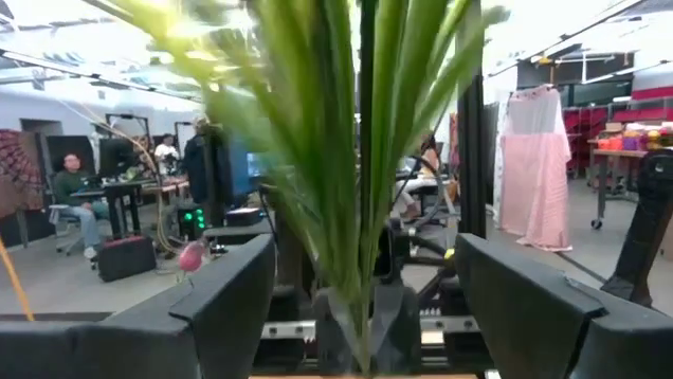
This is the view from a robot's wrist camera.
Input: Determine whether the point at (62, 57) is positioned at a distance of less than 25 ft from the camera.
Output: Yes.
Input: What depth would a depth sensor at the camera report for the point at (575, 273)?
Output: 9.6 ft.
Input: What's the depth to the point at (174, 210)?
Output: 15.3 ft.
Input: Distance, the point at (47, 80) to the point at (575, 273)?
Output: 20.9 ft.
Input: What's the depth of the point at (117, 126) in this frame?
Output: 15.0 ft.
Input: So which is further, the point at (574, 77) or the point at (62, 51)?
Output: The point at (574, 77).
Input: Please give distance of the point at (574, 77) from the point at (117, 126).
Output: 21.2 ft.
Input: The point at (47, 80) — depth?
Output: 14.5 ft.
